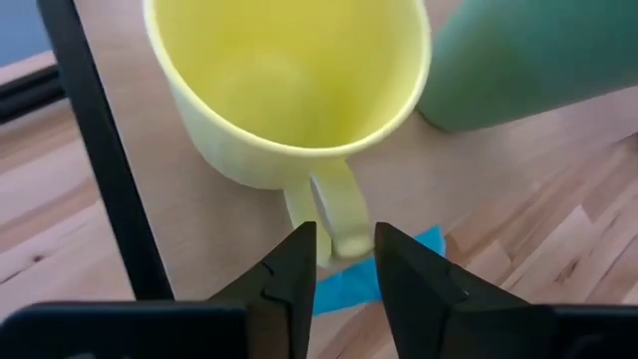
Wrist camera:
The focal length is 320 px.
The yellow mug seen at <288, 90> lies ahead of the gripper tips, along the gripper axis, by 0.074 m.
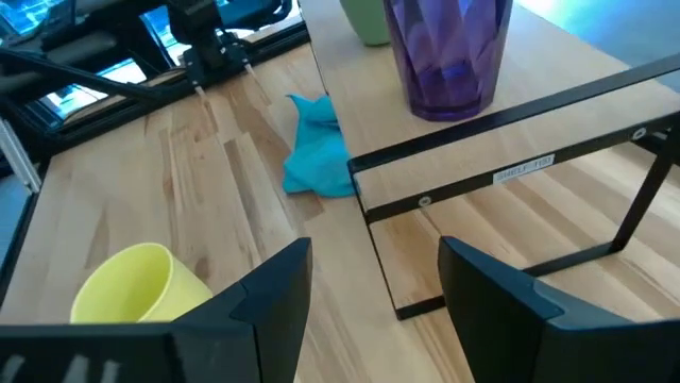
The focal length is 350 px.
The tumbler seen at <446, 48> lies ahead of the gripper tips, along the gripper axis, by 0.112 m.
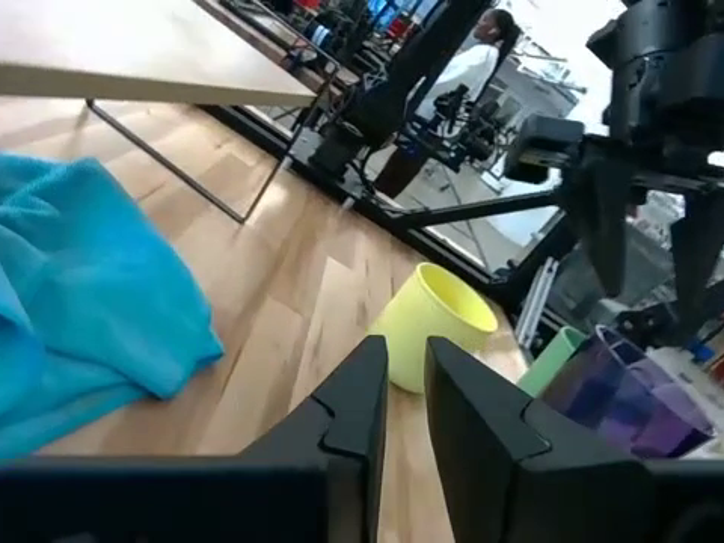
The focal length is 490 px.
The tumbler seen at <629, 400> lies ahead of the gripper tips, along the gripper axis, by 0.149 m.
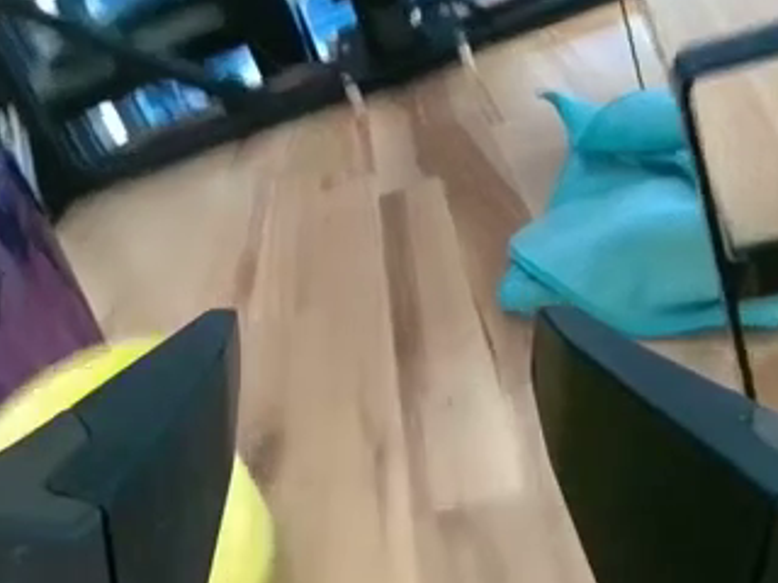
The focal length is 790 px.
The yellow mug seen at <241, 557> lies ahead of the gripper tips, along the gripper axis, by 0.122 m.
